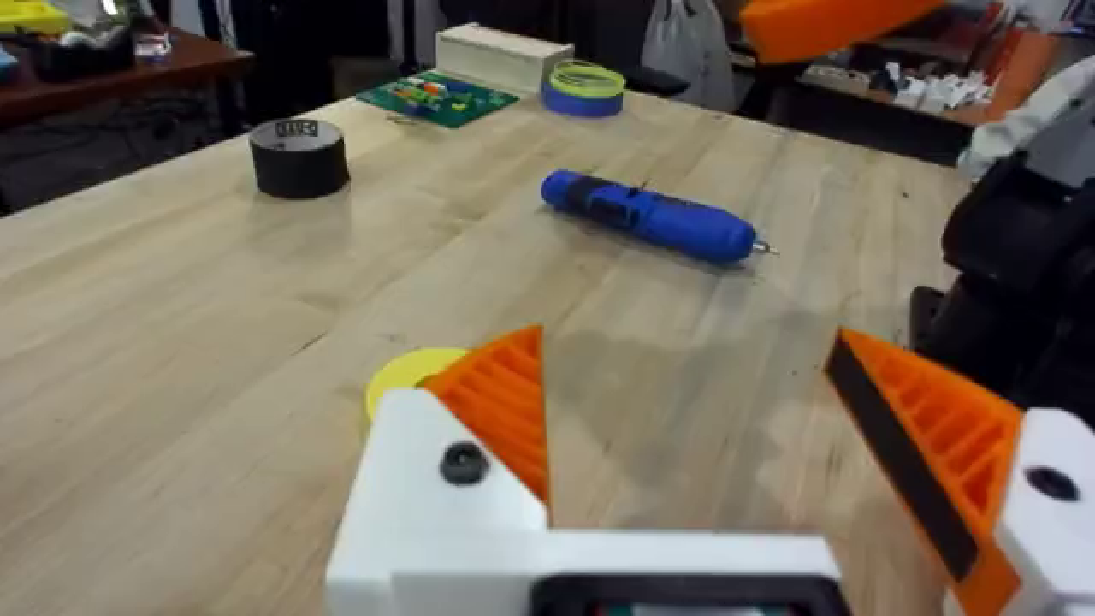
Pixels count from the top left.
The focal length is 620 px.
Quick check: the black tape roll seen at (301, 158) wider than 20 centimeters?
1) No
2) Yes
1) No
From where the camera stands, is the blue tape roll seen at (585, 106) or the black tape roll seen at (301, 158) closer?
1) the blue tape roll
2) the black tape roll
2) the black tape roll
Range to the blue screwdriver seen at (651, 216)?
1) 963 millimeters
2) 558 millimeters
2) 558 millimeters
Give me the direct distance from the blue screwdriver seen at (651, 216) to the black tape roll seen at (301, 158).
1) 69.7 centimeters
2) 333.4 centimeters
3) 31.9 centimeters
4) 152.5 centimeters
3) 31.9 centimeters
